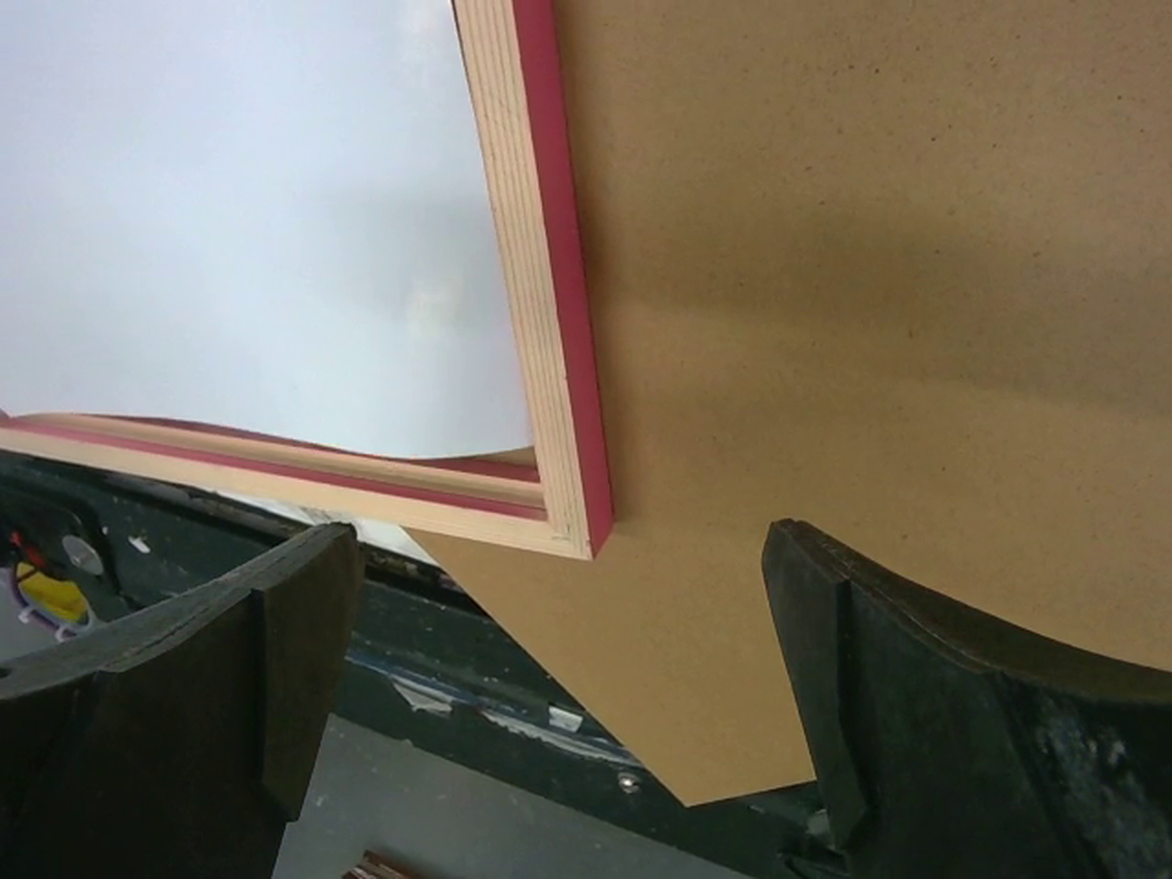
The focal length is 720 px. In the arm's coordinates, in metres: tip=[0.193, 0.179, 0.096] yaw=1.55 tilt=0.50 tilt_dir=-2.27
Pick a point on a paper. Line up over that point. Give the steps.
Paper: pixel (249, 238)
Where the gripper would land: (673, 378)
Offset right in the image: about -0.153 m
Offset up in the image: about 0.026 m
Image right, in the arm's axes = (cos(yaw), sin(yaw)) = (cos(1.55), sin(1.55)) = (0.021, 1.000)
Image up, in the arm's axes = (-sin(yaw), cos(yaw)) = (-1.000, 0.021)
Move = offset right * image right + offset up * image up = -0.153 * (0.021, 1.000) + 0.026 * (-1.000, 0.021) = (-0.029, -0.152) m
New position = tip + move = (0.193, 0.179) + (-0.029, -0.152) = (0.164, 0.027) m
Distance to move = sqrt((-0.029)^2 + (-0.152)^2) = 0.155 m
Lined up already (within 0.02 m)? 0.155 >= 0.02, so no
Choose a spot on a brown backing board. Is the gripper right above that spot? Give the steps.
Brown backing board: pixel (876, 227)
Where the gripper would land: (673, 378)
Offset right in the image: about 0.047 m
Offset up in the image: about 0.049 m
Image right, in the arm's axes = (cos(yaw), sin(yaw)) = (cos(1.55), sin(1.55)) = (0.021, 1.000)
Image up, in the arm's axes = (-sin(yaw), cos(yaw)) = (-1.000, 0.021)
Move = offset right * image right + offset up * image up = 0.047 * (0.021, 1.000) + 0.049 * (-1.000, 0.021) = (-0.048, 0.048) m
New position = tip + move = (0.193, 0.179) + (-0.048, 0.048) = (0.145, 0.227) m
Distance to move = sqrt((-0.048)^2 + 0.048^2) = 0.068 m
Lined up (within 0.02 m)? 0.068 >= 0.02, so no
